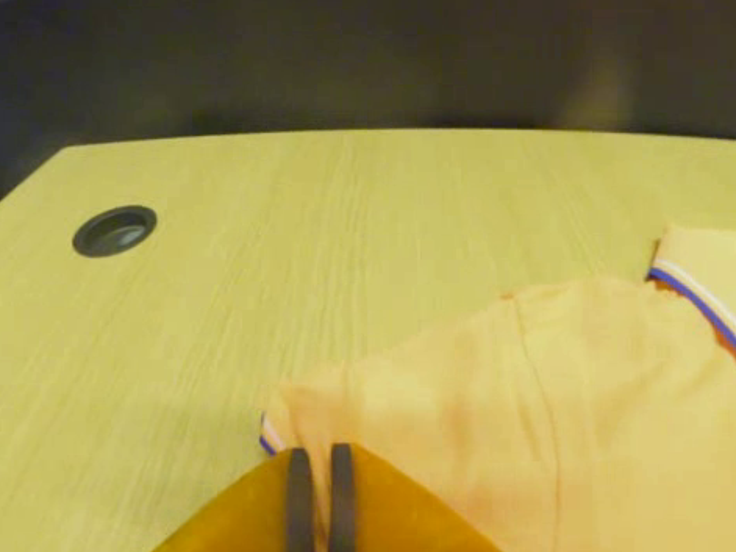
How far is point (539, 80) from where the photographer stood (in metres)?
0.34

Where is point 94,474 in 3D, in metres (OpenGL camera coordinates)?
(-0.099, -0.088, -0.154)

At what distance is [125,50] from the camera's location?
347mm

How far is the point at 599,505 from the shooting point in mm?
134

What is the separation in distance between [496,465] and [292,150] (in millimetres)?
276

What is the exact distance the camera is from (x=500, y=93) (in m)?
0.35

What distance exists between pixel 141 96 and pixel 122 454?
1.163 ft

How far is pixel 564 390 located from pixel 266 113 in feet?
1.09

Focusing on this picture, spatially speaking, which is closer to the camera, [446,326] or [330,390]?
[330,390]

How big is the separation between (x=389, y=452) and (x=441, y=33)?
31.3 cm

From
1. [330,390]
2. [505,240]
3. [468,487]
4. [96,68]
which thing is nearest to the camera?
[468,487]

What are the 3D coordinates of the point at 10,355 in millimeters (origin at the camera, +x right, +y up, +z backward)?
(-174, -50, -198)

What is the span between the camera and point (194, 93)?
37.6 centimetres

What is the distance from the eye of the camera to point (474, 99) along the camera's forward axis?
1.168 feet

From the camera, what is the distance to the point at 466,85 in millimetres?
348

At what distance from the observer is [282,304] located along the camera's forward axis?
0.735 ft

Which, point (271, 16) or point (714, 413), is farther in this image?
point (271, 16)

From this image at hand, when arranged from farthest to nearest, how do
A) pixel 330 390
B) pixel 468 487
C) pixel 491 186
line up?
pixel 491 186 → pixel 330 390 → pixel 468 487

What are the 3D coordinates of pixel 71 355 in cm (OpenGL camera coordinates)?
(-13.5, -4.5, -19.9)

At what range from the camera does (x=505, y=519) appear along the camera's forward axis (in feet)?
0.44

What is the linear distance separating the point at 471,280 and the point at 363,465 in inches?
4.92

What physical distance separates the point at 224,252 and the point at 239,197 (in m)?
0.06

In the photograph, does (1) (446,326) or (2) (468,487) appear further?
(1) (446,326)
